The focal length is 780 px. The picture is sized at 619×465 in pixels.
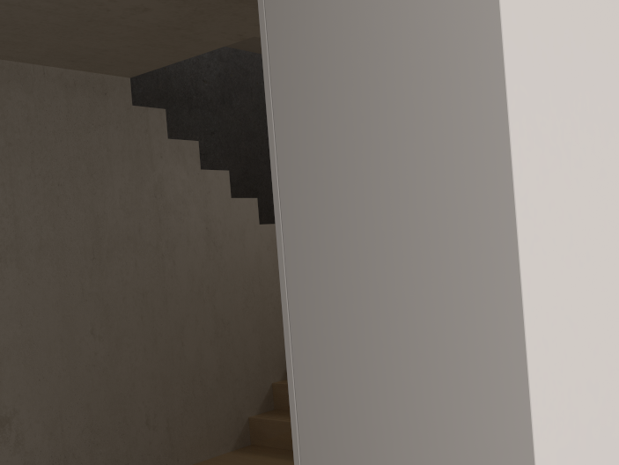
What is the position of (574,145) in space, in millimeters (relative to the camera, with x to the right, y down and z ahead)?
(570, -186, 1709)

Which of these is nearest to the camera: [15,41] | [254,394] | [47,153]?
[15,41]

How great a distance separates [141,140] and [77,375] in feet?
4.60

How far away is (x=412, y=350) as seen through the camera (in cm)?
161

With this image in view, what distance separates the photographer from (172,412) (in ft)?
15.0

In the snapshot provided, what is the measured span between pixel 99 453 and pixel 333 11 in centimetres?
320

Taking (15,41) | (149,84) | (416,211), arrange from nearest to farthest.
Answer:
(416,211)
(15,41)
(149,84)

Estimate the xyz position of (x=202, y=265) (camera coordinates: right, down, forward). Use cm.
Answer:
(-67, 21, 486)

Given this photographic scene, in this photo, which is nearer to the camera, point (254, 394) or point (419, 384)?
point (419, 384)

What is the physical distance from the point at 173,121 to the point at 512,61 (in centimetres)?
458

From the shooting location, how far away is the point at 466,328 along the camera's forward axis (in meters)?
1.54

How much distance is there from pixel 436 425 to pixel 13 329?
2852 mm

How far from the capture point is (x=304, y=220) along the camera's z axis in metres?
1.79

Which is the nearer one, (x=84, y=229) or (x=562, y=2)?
(x=562, y=2)

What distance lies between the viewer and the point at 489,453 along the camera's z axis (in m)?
1.51

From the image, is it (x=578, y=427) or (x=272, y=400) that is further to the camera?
(x=272, y=400)

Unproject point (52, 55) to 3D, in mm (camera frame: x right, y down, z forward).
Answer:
(-1293, -892, 3916)

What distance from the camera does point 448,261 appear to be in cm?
156

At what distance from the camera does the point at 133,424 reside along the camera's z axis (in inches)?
172

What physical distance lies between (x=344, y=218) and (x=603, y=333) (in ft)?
2.09

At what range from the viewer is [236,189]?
6283 millimetres

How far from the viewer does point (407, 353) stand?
162cm

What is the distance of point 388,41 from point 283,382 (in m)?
3.91
